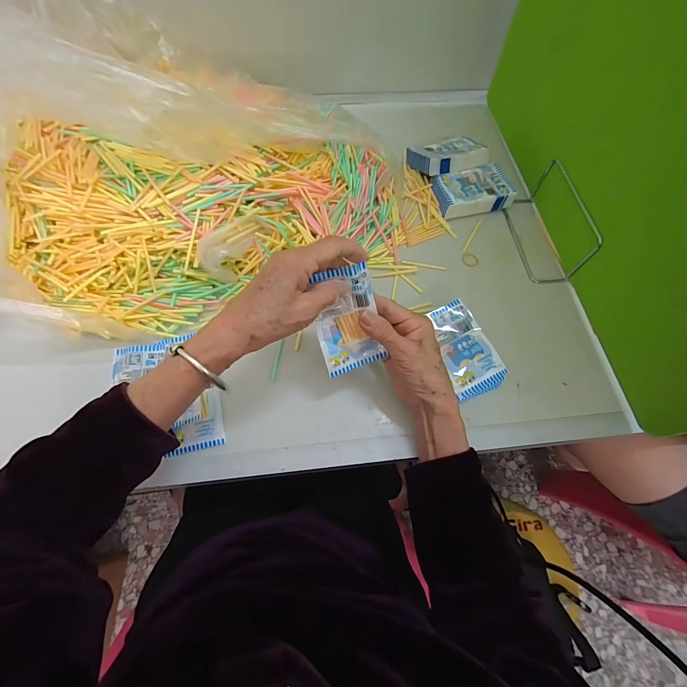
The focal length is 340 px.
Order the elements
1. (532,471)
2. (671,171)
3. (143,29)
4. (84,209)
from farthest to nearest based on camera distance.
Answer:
(532,471), (143,29), (84,209), (671,171)

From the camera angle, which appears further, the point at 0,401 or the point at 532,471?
the point at 532,471

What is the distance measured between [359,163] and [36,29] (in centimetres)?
35.2

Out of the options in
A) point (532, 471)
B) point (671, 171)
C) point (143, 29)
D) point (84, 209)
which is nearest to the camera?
point (671, 171)

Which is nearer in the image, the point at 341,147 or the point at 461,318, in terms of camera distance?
the point at 461,318

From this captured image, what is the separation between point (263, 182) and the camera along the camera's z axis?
1.421 feet

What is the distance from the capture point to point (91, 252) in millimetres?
390

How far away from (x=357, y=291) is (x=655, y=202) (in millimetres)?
294

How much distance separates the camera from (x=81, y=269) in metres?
0.393

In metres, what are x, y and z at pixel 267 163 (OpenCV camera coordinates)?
(-0.099, -0.233, 0.438)

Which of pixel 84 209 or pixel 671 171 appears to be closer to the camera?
pixel 671 171

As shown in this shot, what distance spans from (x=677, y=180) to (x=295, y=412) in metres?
0.418

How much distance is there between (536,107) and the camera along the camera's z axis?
0.527 m

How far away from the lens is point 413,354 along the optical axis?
1.027ft

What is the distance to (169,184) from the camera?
40.6 cm

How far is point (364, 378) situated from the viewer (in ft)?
1.290

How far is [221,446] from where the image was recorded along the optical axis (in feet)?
1.172

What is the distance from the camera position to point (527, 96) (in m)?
0.549

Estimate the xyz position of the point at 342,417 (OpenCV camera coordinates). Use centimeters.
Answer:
(-0.1, 8.2, 37.7)

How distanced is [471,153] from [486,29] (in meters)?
0.208

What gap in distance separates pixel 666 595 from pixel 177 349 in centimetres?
112.4

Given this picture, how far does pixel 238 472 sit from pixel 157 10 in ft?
2.187

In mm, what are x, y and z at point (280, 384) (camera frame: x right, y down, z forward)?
(-73, 48, 389)
